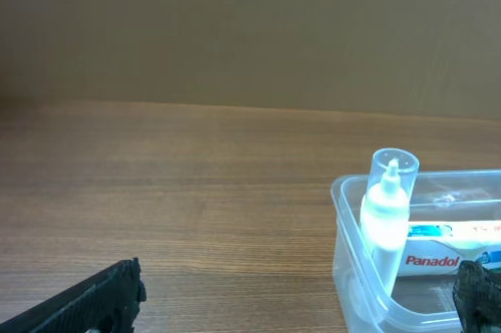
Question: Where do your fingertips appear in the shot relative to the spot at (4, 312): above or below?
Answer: above

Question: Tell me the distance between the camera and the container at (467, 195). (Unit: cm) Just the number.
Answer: 31.3

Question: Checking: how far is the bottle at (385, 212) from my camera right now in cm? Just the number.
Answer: 21.5

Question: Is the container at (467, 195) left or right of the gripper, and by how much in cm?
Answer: right by 16.2

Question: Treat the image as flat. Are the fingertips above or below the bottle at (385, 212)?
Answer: below

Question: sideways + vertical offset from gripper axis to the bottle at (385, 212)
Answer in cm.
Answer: right by 5.7 and down by 5.2

